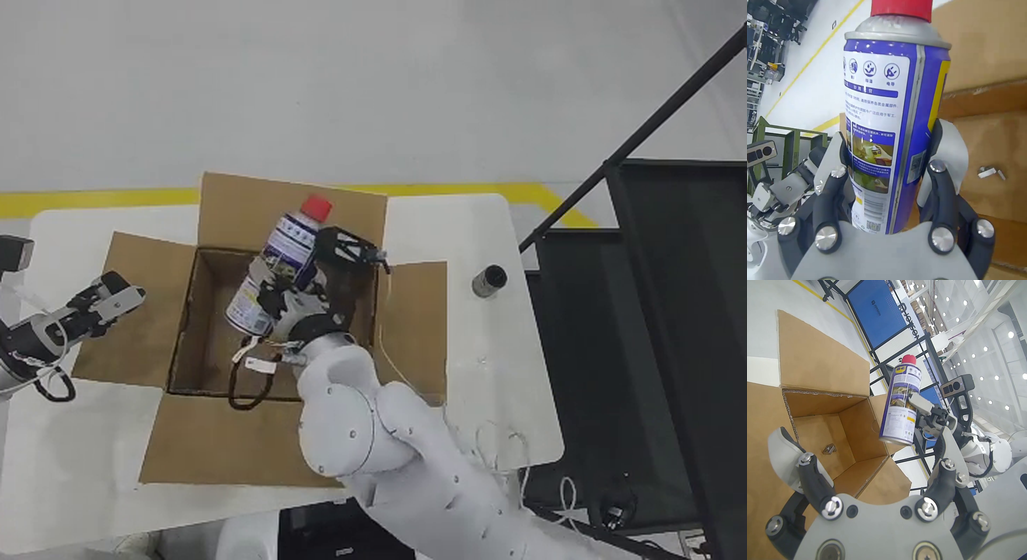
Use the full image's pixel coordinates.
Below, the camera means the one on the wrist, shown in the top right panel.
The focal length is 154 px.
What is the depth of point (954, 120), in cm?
37.3
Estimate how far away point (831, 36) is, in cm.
252.4
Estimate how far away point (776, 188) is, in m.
0.232
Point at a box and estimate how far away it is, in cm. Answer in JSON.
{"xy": [1011, 34], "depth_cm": 16.3}
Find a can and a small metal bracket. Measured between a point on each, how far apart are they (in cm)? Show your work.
Can: pixel (890, 99), depth ≈ 7.8 cm
Small metal bracket: pixel (990, 172), depth ≈ 30.4 cm
Offset across the image ≈ 22.6 cm
Depth offset = 30.4 − 7.8 = 22.6 cm
Total distance = √(offset across the image² + depth offset²) = √(22.6² + 22.6²) = 32.0 cm
